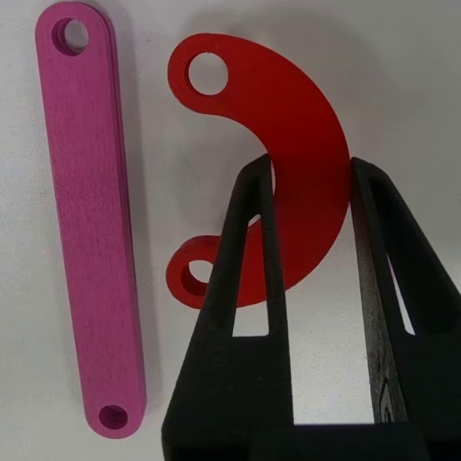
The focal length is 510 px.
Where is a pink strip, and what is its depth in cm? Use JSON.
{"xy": [89, 215], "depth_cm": 14.0}
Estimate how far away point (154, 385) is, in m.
0.16
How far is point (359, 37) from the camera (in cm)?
13.3
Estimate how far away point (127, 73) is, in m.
0.14
